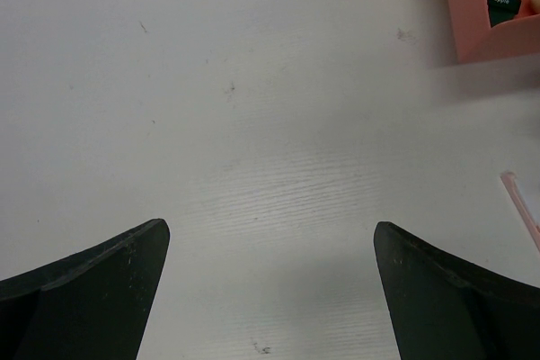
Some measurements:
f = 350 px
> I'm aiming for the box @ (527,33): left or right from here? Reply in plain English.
To reach the box @ (527,33), the hand has to go right.
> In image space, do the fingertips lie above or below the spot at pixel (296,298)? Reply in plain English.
In the image, the fingertips are above the spot at pixel (296,298).
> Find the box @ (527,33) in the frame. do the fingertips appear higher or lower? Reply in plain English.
In the frame, the fingertips appear lower than the box @ (527,33).
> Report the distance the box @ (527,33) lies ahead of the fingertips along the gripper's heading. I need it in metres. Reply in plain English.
In the gripper's forward direction, the gap from the tips to the box @ (527,33) measures 0.167 m.
